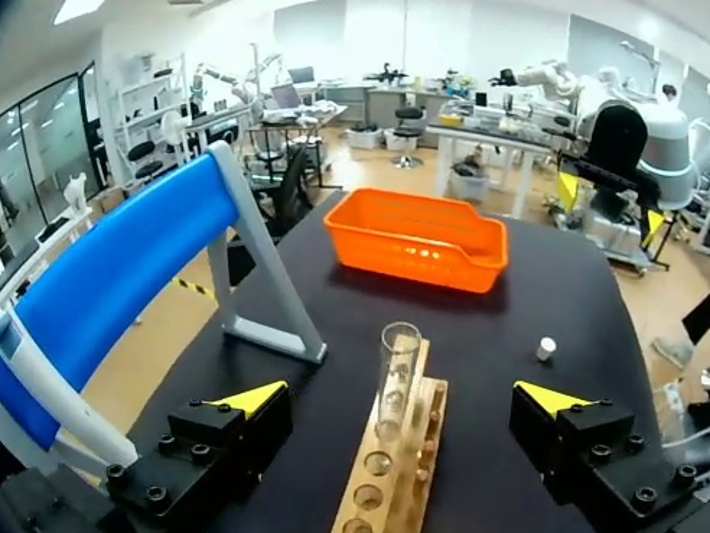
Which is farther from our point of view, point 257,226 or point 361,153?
point 361,153

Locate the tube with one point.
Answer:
(397, 373)

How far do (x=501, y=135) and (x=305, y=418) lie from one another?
165.4 cm

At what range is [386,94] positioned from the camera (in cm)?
355.0

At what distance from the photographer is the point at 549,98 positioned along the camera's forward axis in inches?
49.87

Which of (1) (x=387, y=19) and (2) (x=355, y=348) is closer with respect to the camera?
(2) (x=355, y=348)

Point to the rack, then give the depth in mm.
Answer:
(381,490), 183 mm

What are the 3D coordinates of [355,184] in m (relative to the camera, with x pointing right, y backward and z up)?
(-0.004, -2.763, 0.757)

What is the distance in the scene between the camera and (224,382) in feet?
1.186

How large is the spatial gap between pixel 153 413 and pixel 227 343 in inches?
6.24

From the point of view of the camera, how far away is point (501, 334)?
0.395 metres

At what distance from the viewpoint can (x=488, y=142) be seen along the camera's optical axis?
4.722 ft

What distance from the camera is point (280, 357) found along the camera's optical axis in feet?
1.285

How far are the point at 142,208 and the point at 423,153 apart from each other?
12.084 ft

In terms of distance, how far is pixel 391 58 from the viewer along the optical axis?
4.314 metres

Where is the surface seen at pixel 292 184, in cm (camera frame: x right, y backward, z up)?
(-22.5, -103.9, 28.7)

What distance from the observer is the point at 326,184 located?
2.801 meters

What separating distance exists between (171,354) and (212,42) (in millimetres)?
5214
